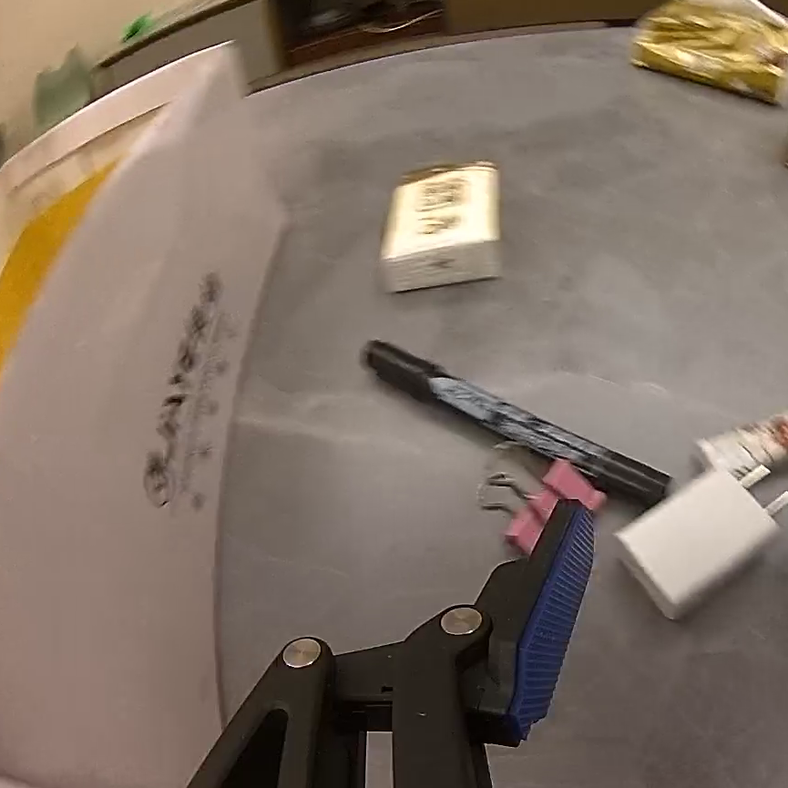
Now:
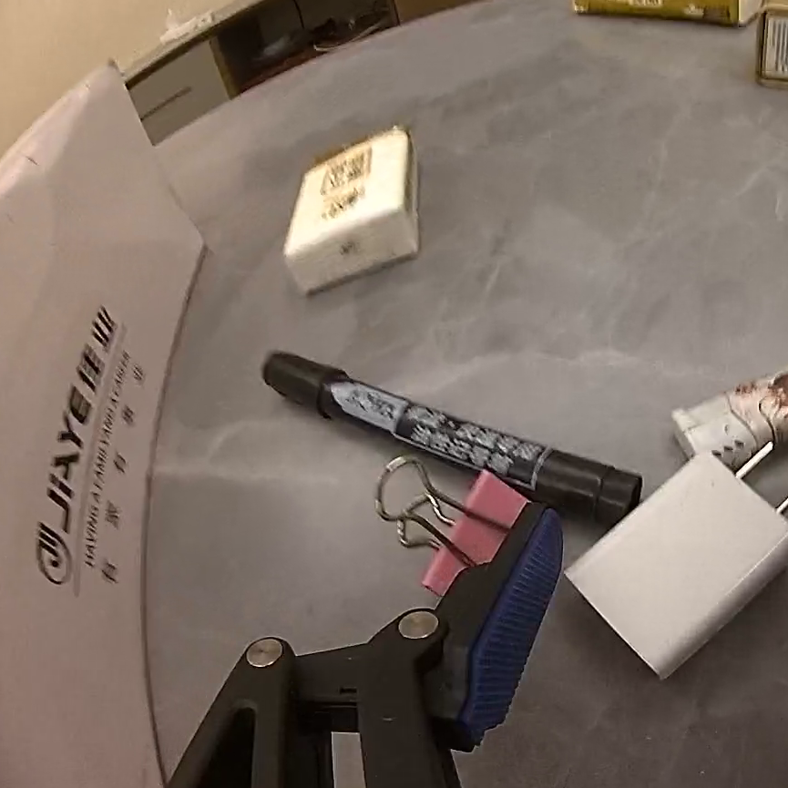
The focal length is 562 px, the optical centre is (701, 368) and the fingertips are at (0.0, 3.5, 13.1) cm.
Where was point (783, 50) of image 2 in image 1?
out of view
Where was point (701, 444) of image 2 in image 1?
[717, 461]
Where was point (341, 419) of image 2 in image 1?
[433, 403]
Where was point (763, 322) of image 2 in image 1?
[770, 379]
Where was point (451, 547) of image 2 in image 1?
[534, 512]
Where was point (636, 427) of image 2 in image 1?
[670, 444]
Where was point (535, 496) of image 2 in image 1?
[596, 484]
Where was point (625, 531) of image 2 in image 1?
[656, 514]
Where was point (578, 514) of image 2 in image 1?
[624, 499]
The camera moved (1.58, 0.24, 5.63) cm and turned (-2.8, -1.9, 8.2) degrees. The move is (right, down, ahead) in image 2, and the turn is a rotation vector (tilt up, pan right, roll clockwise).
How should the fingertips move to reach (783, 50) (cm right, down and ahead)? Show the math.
Same point in image 1: out of view, so can't triangulate
Depth by eye ≈ 25.5 cm
Right of the camera ≈ 4.2 cm
Down from the camera ≈ -16.5 cm
From the fingertips = (right, down, depth) − fingertips = (4.2, -16.5, 25.5) − (0.0, 3.5, 13.1) = (4.2, -20.0, 12.4) cm
Between the fingers? no
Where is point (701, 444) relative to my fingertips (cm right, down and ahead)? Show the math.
Same point in image 1: (717, 461)
Lens distortion: small
Corrected for the turn = (717, 461) rotated by (2.8, 1.9, -8.2) degrees = (747, 429)
Shift in x = 747 − 701 = 46 px
Pixels from centre = 747 − 701 = 46 px
Depth = (focal length × move right − pixels from centre × move ahead) ÷ shift = (562 × 1.58 − 46 × 5.63) ÷ 46 = (887.96 − 258.98) ÷ 46 = 628.98 ÷ 46 = 13.7 cm
Right of the camera = (x − centre x) × depth ÷ focal length = (701 − 701) × 13.7 ÷ 562 = 0.0 cm
Down from the camera = (y − centre y) × depth ÷ focal length = (444 − 368) × 13.7 ÷ 562 = 1.9 cm
From the fingertips = (right, down, depth) − fingertips = (0.0, 1.9, 13.7) − (0.0, 3.5, 13.1) = (0.0, -1.6, 0.6) cm
Between the fingers? maybe
